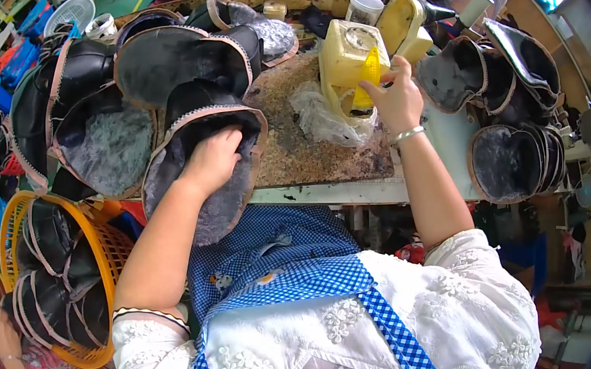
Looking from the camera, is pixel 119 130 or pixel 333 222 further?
pixel 333 222

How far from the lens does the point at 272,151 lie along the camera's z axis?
0.42 m

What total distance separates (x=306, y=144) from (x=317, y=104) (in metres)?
0.08

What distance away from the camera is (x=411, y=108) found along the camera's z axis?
1.025 ft

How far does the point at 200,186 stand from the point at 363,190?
0.31 metres

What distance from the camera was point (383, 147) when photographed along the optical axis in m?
0.45

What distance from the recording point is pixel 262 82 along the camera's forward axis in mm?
449

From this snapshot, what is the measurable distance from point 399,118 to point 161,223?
36.3 centimetres

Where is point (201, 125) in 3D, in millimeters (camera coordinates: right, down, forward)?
(-159, -101, 371)

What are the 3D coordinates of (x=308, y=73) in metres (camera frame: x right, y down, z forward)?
(0.033, -0.239, 0.469)

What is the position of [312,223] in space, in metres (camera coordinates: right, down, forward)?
(0.042, 0.092, 0.549)

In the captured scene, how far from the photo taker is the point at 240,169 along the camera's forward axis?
392 mm

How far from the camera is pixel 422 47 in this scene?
1.539 feet

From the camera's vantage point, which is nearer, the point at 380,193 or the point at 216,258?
the point at 380,193

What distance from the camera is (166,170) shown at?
30.7 centimetres

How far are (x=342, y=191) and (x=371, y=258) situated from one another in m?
0.20

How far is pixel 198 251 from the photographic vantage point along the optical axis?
0.54 m

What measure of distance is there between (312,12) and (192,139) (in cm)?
48.1

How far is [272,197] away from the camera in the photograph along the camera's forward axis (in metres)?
0.43

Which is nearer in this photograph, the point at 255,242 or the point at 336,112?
the point at 336,112

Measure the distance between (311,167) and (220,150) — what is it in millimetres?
171
